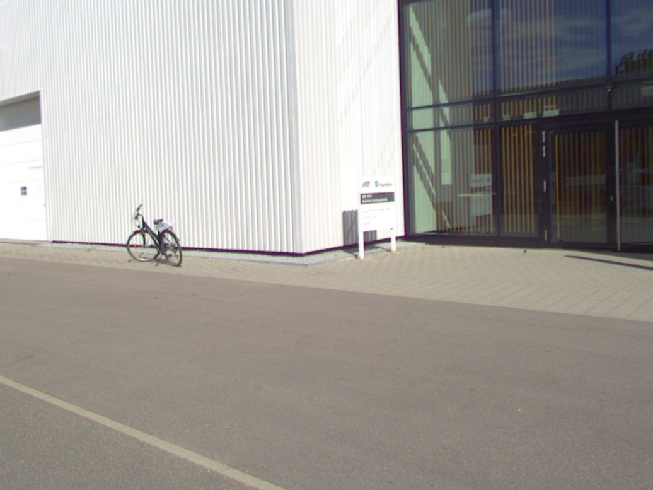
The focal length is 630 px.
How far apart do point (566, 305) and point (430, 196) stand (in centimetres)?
858

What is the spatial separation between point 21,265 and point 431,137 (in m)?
9.52

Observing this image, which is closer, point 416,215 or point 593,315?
point 593,315

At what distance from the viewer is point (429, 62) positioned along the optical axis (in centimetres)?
1580

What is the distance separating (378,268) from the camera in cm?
1072

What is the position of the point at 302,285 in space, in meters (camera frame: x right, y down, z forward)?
(-0.38, 0.57, 9.33)

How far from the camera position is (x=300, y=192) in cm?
1171

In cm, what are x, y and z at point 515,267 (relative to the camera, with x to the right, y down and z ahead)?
(295, 33, 1048)

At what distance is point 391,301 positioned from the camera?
7901 millimetres

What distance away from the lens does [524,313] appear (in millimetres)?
7051

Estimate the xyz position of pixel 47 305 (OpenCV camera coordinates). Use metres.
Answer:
(-3.90, 0.84, 8.44)

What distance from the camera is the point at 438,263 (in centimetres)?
1120

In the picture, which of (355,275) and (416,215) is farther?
(416,215)

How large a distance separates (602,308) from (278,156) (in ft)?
21.2

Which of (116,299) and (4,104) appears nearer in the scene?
(116,299)

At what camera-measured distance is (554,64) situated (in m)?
12.7

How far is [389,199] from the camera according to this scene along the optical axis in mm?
12767

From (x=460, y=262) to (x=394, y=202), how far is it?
2132 millimetres

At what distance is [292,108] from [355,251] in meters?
3.21

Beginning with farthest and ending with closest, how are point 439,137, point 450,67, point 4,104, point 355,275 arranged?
point 4,104, point 439,137, point 450,67, point 355,275

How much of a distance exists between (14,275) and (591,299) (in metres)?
9.94

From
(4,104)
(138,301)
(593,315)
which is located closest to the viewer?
(593,315)

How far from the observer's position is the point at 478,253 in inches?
491
